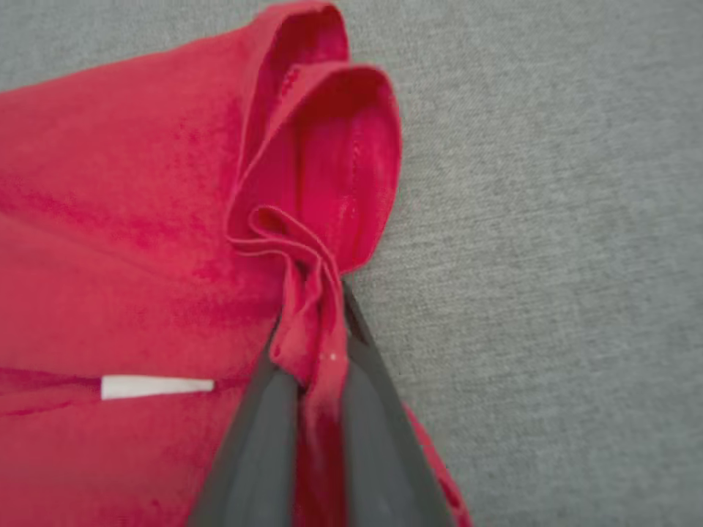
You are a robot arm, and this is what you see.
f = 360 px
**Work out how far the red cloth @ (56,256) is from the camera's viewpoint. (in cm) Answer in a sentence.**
Relative to the camera, the red cloth @ (56,256) sits at a depth of 8.6 centimeters.

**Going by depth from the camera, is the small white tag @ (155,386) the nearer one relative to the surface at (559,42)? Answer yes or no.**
Yes.

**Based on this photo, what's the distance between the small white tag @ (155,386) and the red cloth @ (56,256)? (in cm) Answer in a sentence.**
The actual distance between the small white tag @ (155,386) and the red cloth @ (56,256) is close to 4.4 centimeters.

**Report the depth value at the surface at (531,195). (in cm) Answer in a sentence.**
The z-distance from the camera to the surface at (531,195) is 10.7 centimeters.

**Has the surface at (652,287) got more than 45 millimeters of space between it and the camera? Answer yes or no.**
Yes.

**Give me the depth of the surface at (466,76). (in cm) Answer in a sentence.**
The surface at (466,76) lies at roughly 11.8 centimeters from the camera.

